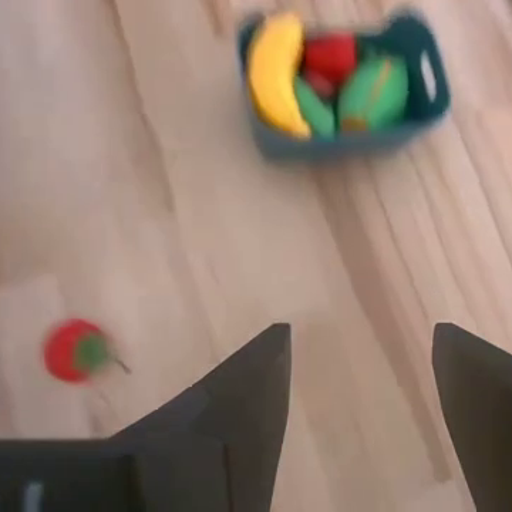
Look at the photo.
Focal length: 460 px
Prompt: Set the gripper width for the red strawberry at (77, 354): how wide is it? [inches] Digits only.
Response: 1.5

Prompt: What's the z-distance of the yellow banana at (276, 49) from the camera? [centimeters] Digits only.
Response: 32.9

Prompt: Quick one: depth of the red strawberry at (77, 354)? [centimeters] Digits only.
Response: 28.0

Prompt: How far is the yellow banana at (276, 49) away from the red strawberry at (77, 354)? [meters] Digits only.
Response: 0.244

